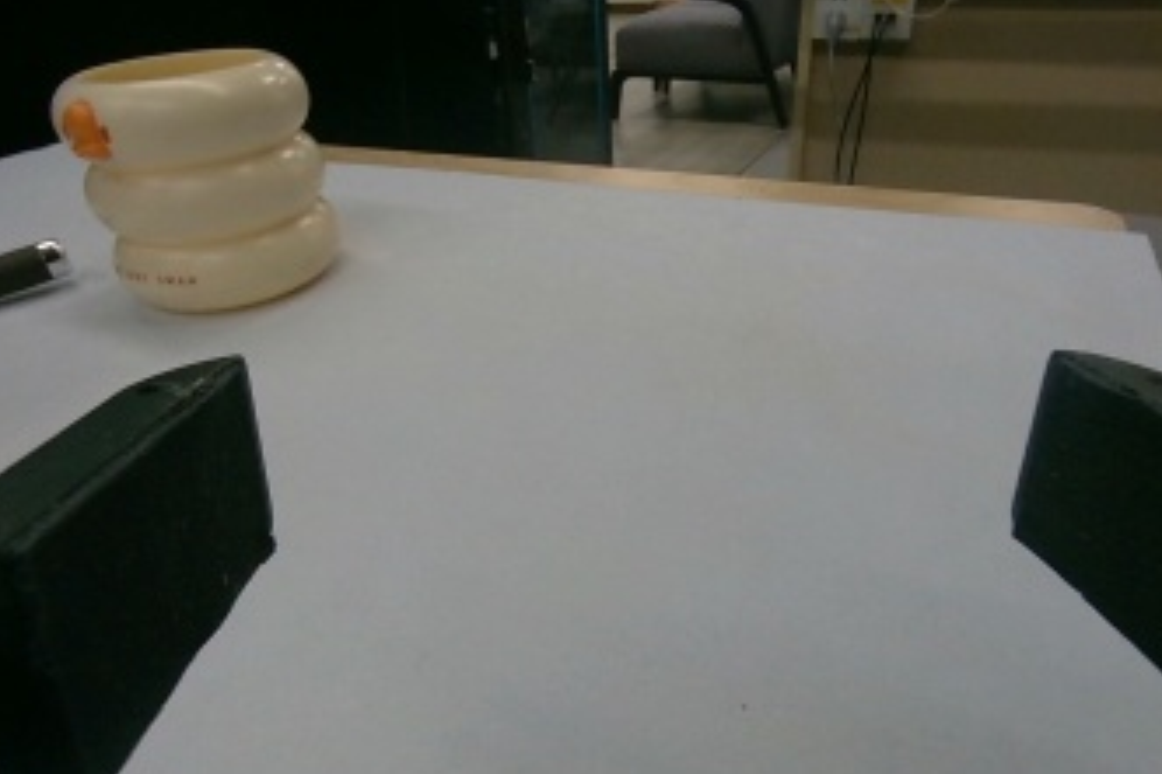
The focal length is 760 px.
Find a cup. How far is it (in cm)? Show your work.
Location: (197, 176)
Edges: (91, 206), (319, 151)
Span in pixels = √((319 − 91)² + (206 − 151)²) = 235 px
Physical span ≈ 9.8 cm
Depth = focal length × physical span / span in pixels = 760 × 9.8 / 235 = 31.7 cm
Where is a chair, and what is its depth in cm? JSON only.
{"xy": [705, 36], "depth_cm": 316.2}
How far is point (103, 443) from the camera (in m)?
0.068
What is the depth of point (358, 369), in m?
0.295
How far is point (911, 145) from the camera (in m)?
1.407
